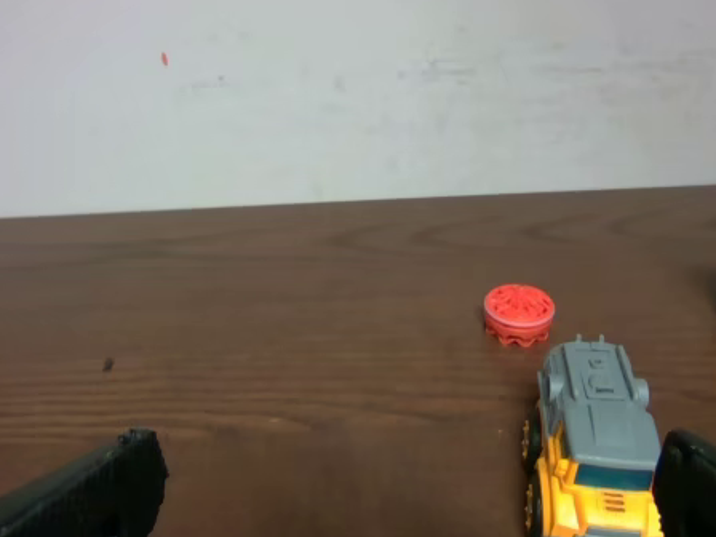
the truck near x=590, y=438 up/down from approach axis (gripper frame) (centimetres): 9.0 down
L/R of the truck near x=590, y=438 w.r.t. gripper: right
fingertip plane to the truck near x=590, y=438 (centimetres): 9.9
